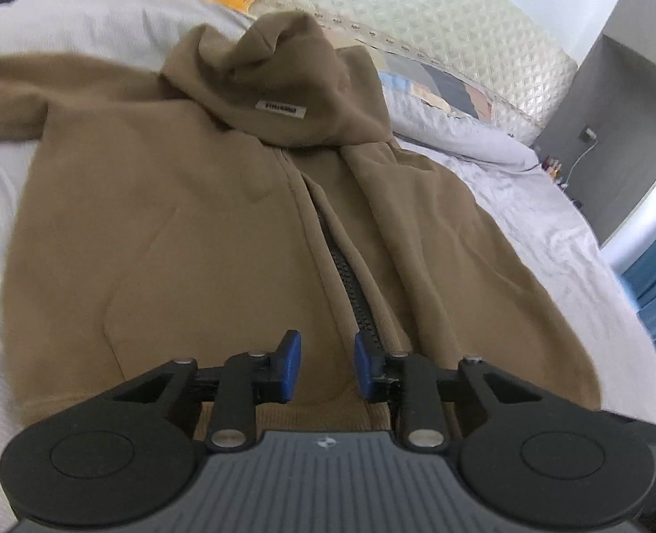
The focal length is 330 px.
How far back from the lens is the spot at x=427, y=86, in centimeters? Number only. 77.9
How far back from the lens is the spot at x=96, y=89, in centimeters? Number only. 29.9
How far back from the lens is the spot at x=112, y=439, in centimeters? Number only. 5.1
How far back from the lens is the spot at x=167, y=375, in centimeters? Number only. 8.5
How far back from the lens is the spot at x=115, y=351, in centimeters? Number only. 17.0
How far back from the lens is the spot at x=149, y=208, in centimeters? Number only. 25.5
Estimate how far from the lens the spot at x=473, y=376 is. I need it in centimeters. Number only. 8.2
